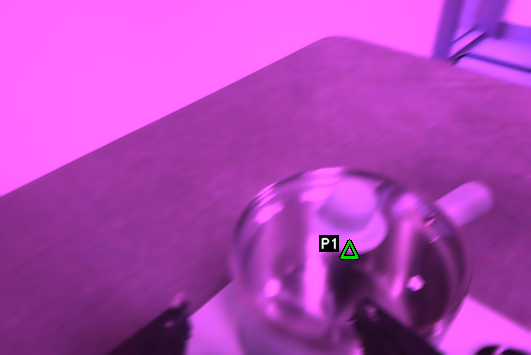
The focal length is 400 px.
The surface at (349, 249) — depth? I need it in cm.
25.2 cm

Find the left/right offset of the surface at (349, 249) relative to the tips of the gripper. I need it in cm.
right 4.6 cm

